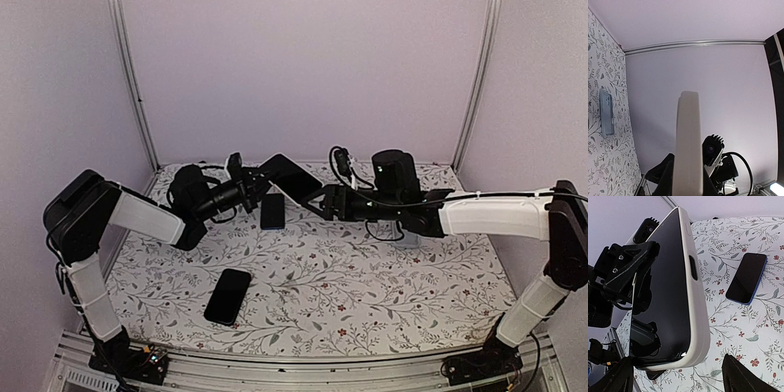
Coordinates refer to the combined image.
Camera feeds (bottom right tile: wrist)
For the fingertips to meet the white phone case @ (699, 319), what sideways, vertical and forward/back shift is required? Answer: Should be 0.9 centimeters to the right, 4.9 centimeters up and 1.0 centimeters back.
